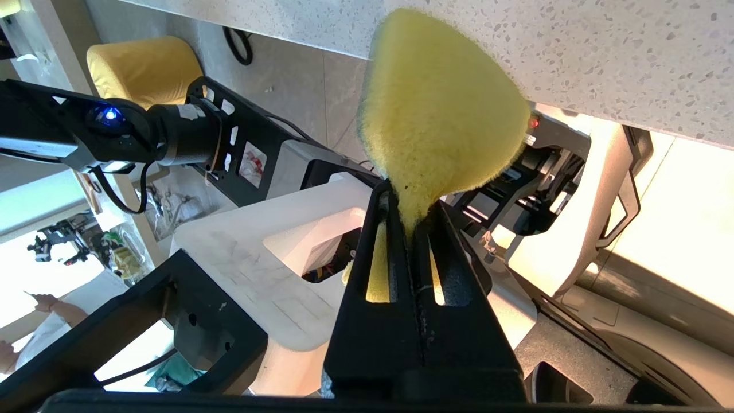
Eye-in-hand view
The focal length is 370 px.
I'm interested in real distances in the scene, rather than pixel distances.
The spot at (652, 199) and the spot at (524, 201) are 344 mm apart.
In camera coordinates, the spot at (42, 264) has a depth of 3465 mm.
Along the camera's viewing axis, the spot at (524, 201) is 1092 mm out.
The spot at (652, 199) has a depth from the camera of 1030 mm.
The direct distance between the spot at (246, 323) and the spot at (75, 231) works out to 4272 mm.
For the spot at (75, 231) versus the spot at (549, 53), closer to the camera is the spot at (549, 53).
